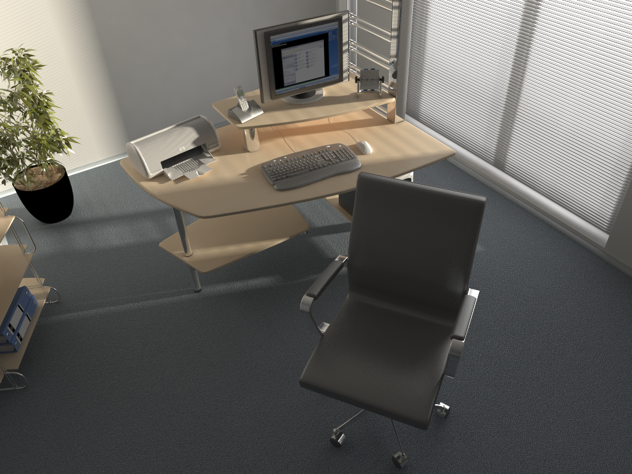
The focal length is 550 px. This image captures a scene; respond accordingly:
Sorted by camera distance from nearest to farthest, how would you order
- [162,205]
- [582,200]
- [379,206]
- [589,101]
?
[379,206] → [589,101] → [582,200] → [162,205]

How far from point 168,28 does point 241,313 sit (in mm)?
2253

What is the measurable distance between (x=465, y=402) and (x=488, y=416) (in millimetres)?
118

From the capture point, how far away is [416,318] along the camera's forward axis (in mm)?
2260

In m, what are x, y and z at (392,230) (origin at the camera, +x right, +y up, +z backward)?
(0.29, 0.02, -2.11)

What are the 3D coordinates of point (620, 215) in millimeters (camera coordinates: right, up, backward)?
(1680, 121, -3019)

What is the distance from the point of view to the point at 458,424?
243cm

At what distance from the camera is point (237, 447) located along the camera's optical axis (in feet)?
7.84

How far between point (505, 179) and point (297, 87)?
1.70 metres

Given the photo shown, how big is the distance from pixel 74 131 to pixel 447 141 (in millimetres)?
2765

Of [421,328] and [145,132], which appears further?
[145,132]

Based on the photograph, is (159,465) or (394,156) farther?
(394,156)

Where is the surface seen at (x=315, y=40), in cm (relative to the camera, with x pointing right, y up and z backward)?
(0, 99, -277)

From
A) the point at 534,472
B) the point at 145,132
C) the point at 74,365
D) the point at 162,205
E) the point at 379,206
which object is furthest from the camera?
the point at 145,132

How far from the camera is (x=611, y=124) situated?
2943mm

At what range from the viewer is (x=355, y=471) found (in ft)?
7.50

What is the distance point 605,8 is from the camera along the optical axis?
272 cm

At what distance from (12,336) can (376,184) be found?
1.92 meters

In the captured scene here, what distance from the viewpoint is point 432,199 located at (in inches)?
79.1

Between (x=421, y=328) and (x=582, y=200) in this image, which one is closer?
(x=421, y=328)

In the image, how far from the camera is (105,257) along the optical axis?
339cm

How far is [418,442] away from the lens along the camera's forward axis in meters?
2.37

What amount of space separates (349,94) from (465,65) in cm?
116
